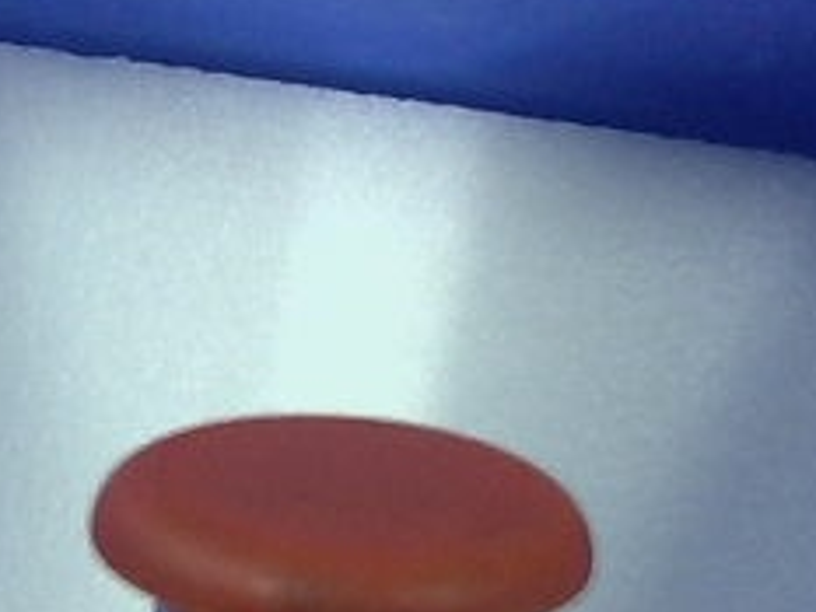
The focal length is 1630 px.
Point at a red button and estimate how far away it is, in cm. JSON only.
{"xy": [334, 543], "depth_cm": 13.2}
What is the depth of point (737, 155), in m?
0.23
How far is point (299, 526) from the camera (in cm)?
13.5
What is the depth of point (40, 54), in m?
0.23
